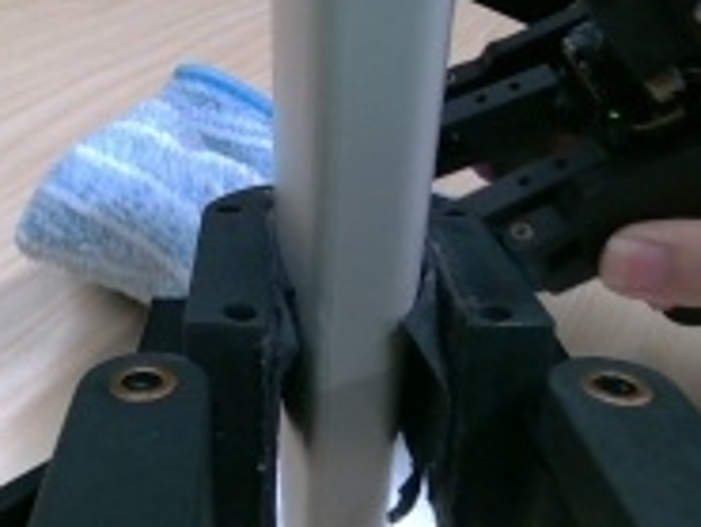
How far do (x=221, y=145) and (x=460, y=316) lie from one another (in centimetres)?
17.2

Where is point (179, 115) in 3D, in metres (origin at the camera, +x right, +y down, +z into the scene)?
(-0.051, -0.044, 0.237)

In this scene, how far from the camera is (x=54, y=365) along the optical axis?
23.8 centimetres

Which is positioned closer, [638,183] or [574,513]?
[574,513]

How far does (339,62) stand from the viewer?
6.9 centimetres

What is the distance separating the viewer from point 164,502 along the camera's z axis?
5.9 cm

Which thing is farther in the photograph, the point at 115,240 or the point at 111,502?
the point at 115,240

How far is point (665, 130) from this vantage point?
0.206 m

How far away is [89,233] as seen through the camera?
208 millimetres

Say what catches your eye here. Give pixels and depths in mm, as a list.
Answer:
- cloth (145, 191): 208 mm
- stem (354, 142): 73 mm

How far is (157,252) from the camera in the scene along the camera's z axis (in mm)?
212

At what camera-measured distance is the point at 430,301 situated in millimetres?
90

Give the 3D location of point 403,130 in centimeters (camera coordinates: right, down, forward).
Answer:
(0.4, -1.2, 7.4)

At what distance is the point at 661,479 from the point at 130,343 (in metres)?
0.210

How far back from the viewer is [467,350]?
0.259 feet

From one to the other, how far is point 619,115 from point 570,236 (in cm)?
3.4

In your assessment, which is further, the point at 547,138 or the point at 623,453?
the point at 547,138
